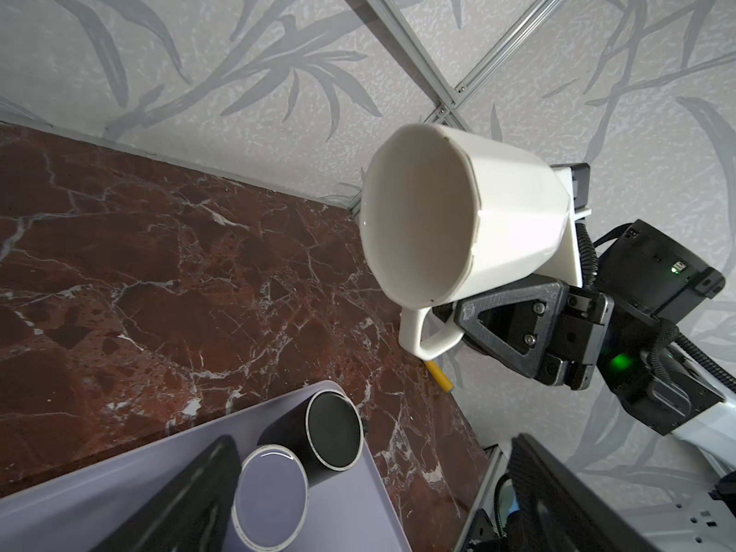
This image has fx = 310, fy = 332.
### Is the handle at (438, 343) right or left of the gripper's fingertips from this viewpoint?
Right

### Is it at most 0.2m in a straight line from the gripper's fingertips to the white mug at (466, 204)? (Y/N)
Y

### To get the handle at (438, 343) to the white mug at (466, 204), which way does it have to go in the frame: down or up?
Up

